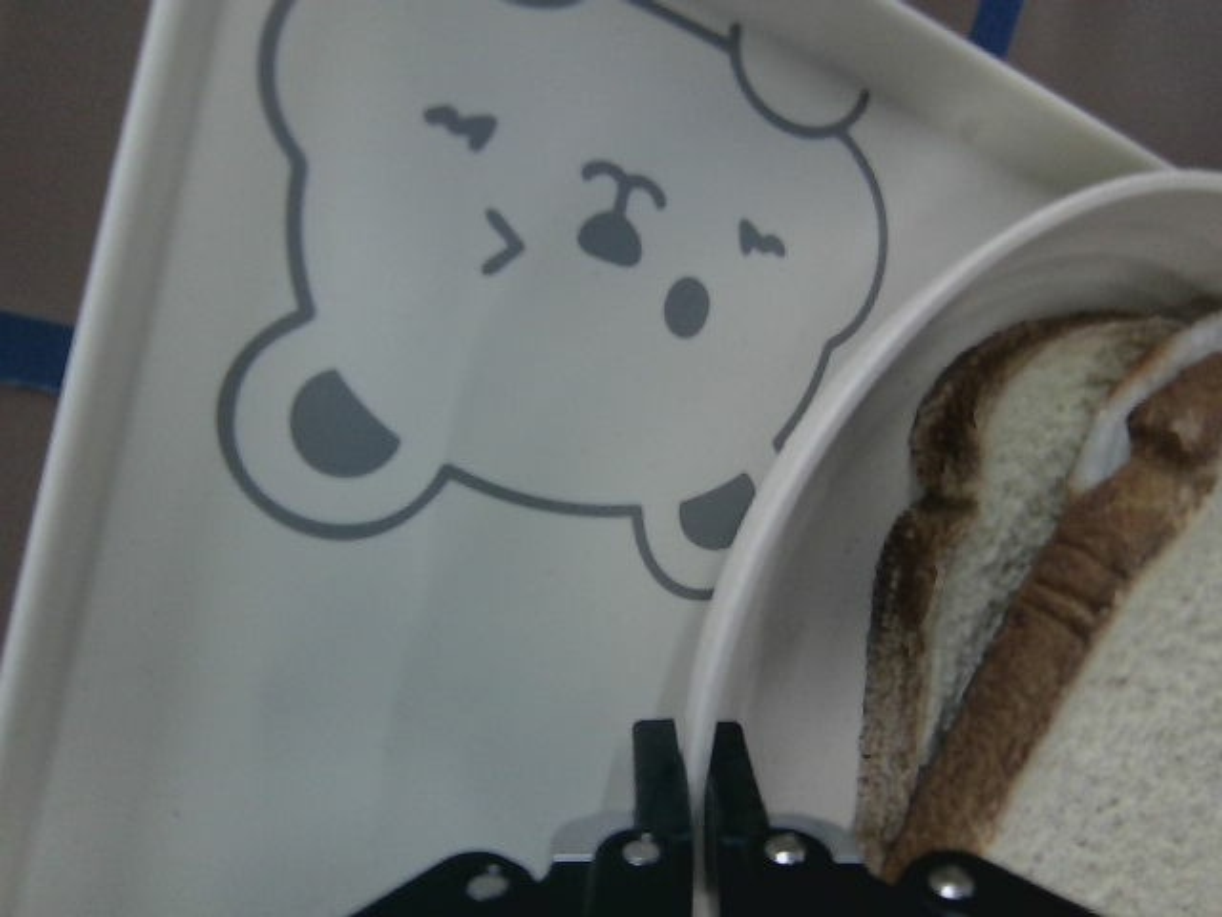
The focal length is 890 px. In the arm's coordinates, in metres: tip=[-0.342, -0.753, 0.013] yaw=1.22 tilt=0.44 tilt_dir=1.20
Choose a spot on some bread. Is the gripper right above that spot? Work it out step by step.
Bread: pixel (1003, 421)
Spot straight below the gripper: (653, 752)
Offset right in the image ≈ 0.047 m
Offset up in the image ≈ 0.065 m
Image right, in the arm's axes = (cos(yaw), sin(yaw)) = (cos(1.22), sin(1.22)) = (0.344, 0.939)
Image up, in the arm's axes = (-sin(yaw), cos(yaw)) = (-0.939, 0.344)
Move = offset right * image right + offset up * image up = 0.047 * (0.344, 0.939) + 0.065 * (-0.939, 0.344) = (-0.045, 0.066) m
New position = tip + move = (-0.342, -0.753) + (-0.045, 0.066) = (-0.387, -0.687) m
Distance to move = sqrt((-0.045)^2 + 0.066^2) = 0.080 m
Lined up (within 0.02 m)? 0.080 >= 0.02, so no
